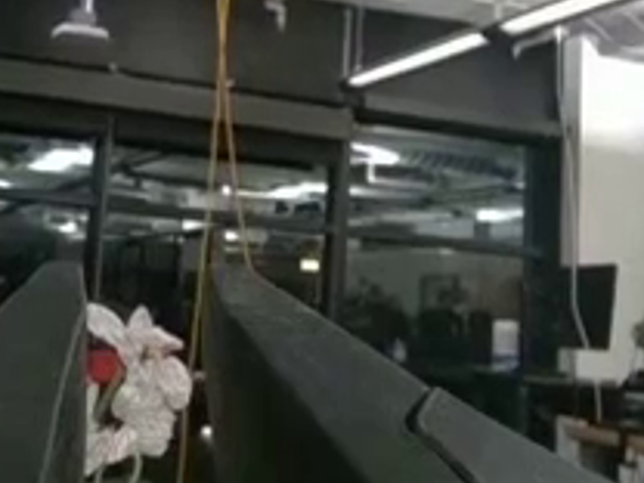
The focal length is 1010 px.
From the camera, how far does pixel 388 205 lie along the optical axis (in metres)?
5.328

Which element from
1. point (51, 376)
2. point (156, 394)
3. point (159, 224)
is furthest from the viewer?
point (159, 224)

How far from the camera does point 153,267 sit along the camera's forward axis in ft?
16.230

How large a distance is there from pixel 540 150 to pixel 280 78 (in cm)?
140.5

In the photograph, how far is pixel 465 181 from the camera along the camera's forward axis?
17.907ft

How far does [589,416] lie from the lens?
4.124 metres

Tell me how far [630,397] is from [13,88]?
115.90 inches

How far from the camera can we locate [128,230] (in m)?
4.913

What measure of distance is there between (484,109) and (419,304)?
3.470 ft

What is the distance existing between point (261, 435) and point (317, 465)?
12 millimetres

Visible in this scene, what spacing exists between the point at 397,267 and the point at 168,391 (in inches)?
198.89

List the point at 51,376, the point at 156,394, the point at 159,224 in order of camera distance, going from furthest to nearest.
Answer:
the point at 159,224 > the point at 156,394 > the point at 51,376

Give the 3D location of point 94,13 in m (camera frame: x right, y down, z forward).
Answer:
(-1.123, -1.132, 4.891)

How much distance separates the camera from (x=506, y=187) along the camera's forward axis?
18.135 ft

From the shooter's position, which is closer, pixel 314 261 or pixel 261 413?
pixel 261 413

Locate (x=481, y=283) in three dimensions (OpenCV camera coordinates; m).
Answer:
(0.756, 0.197, 5.445)

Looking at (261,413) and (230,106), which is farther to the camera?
(230,106)

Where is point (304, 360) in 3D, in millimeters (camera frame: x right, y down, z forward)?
(-2, 9, 84)

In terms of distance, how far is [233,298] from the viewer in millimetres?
98

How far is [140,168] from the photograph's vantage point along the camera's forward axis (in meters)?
4.949

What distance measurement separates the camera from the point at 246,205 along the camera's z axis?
5.100 meters

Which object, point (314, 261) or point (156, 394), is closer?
point (156, 394)

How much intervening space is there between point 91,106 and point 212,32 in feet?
2.405
